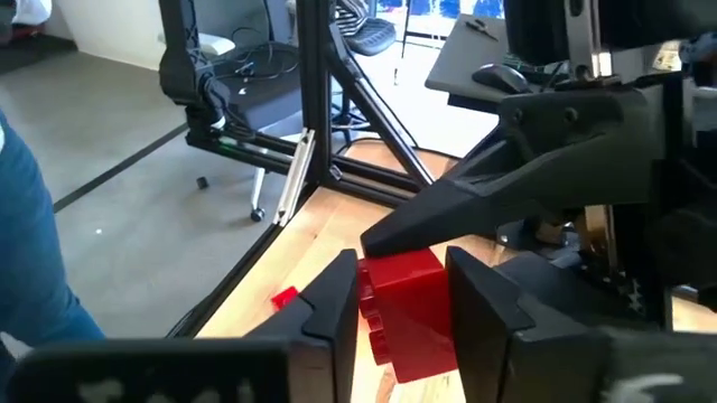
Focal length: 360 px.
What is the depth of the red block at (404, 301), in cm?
9.9
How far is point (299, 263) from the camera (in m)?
0.497
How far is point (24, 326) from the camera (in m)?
0.724
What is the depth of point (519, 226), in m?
0.531
